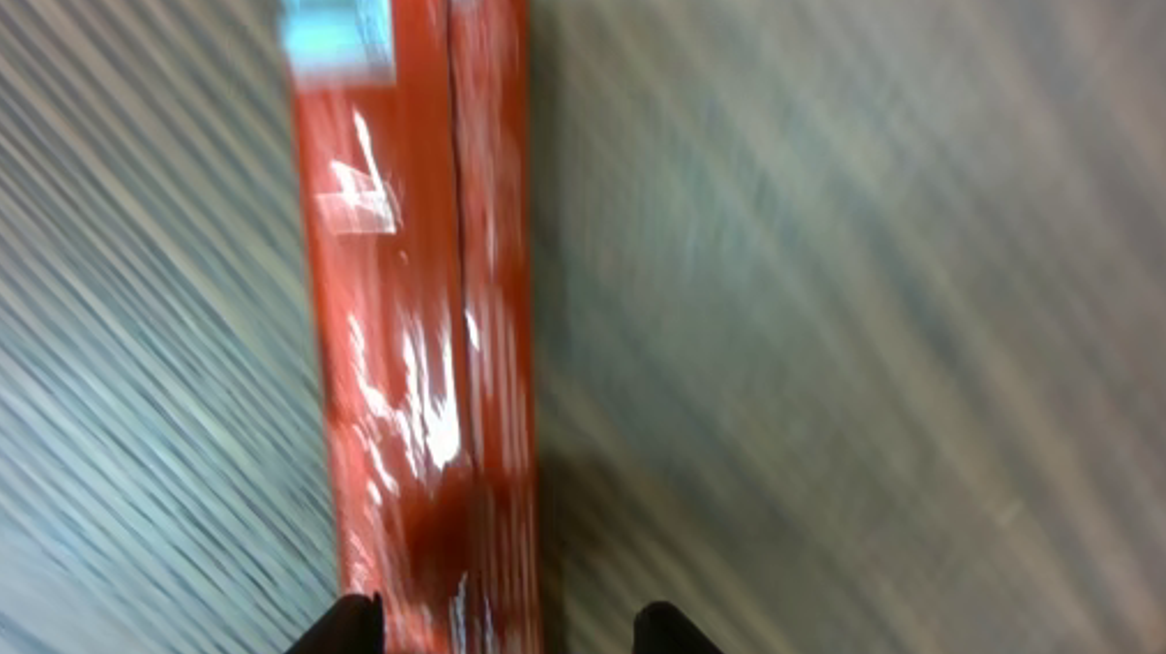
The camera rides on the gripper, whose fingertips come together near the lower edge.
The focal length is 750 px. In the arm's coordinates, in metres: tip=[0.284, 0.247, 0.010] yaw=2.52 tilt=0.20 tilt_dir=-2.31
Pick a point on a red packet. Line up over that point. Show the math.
Red packet: at (418, 344)
Going straight down, the gripper lands at: (511, 590)
Offset right in the picture ≈ -0.013 m
Offset up in the picture ≈ 0.035 m
Picture right, in the arm's axes = (cos(yaw), sin(yaw)) = (cos(2.52), sin(2.52)) = (-0.813, 0.582)
Picture up, in the arm's axes = (-sin(yaw), cos(yaw)) = (-0.582, -0.813)
Move = offset right · picture right + offset up · picture up = -0.013 · (-0.813, 0.582) + 0.035 · (-0.582, -0.813) = (-0.010, -0.036) m
Target = tip + move = (0.284, 0.247) + (-0.010, -0.036) = (0.274, 0.211) m
Distance to move = √((-0.010)² + (-0.036)²) = 0.037 m
Lined up before the move (within 0.02 m)? 0.037 ≥ 0.02, so no
